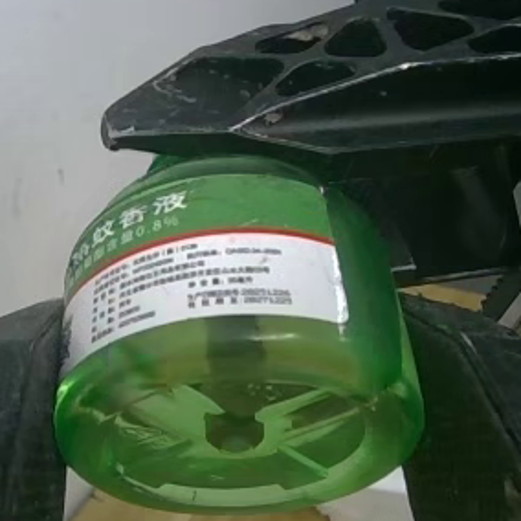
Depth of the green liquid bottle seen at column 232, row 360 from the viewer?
About 7.1 cm.

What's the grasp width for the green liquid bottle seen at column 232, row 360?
About 3.8 cm.

